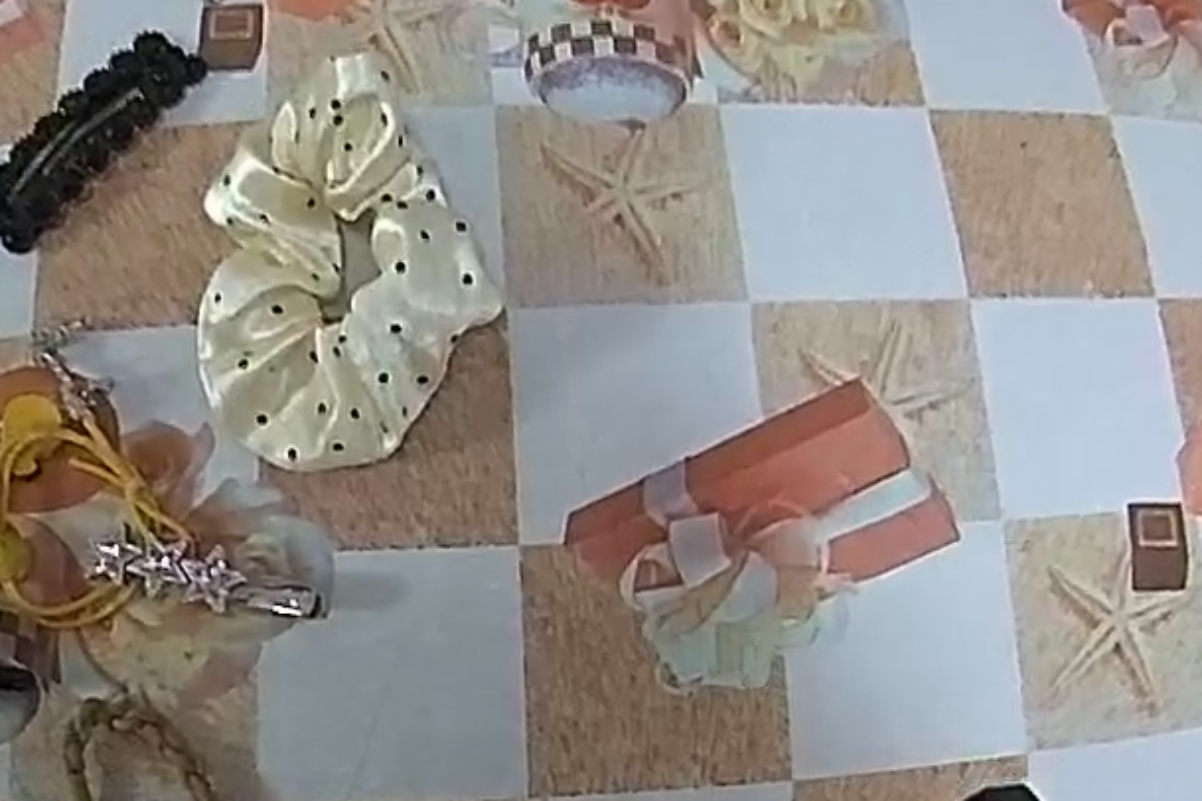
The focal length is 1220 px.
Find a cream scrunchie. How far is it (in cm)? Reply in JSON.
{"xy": [304, 385], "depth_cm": 31.2}
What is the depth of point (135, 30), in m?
0.36
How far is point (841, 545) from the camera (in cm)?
30.4
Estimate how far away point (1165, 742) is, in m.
0.28
